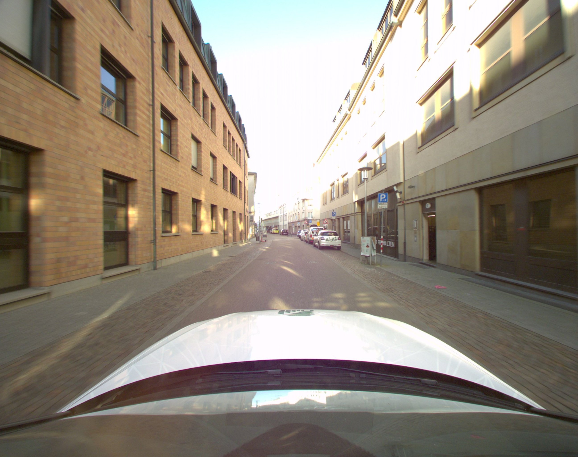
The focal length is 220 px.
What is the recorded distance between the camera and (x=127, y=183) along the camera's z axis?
26.4ft

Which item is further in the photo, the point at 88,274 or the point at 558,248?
the point at 88,274

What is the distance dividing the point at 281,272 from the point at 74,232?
19.1ft

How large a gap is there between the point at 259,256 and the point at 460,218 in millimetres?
9537

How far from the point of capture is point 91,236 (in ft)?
20.2

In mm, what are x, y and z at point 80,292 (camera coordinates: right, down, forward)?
(-5547, 1668, 5632)

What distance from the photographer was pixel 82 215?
5.88 meters

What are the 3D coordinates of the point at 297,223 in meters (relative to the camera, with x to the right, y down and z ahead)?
(0.92, -0.94, 50.06)

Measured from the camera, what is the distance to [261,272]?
308 inches

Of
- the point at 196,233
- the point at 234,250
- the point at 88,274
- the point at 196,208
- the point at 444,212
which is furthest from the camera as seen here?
the point at 234,250

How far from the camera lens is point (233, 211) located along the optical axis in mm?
22474

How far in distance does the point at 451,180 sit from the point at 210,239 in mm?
13997

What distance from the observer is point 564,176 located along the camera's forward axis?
478cm

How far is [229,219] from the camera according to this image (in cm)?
2045

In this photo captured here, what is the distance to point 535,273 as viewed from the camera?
5098 millimetres

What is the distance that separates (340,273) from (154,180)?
8.13 meters

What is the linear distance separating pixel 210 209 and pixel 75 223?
391 inches

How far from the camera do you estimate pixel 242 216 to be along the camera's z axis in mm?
26055

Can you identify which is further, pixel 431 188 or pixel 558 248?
pixel 431 188

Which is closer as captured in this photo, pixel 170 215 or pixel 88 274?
pixel 88 274

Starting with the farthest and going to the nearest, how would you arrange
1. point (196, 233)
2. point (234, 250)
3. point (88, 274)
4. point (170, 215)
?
point (234, 250), point (196, 233), point (170, 215), point (88, 274)

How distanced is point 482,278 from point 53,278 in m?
11.4

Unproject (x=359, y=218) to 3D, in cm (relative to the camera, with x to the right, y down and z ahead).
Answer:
(580, -73, 1877)
